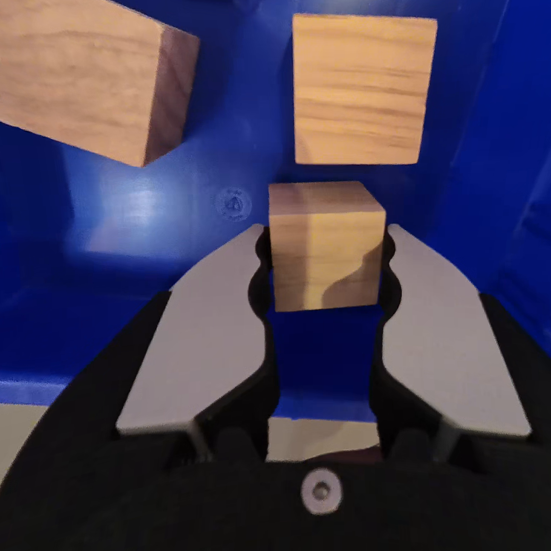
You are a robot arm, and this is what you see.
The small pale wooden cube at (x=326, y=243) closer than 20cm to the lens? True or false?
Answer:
true
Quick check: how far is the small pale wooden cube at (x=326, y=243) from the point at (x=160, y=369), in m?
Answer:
0.064
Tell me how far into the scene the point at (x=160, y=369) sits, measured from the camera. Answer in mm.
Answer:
77
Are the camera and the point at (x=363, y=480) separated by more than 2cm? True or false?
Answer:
true
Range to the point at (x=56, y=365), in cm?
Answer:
14.8
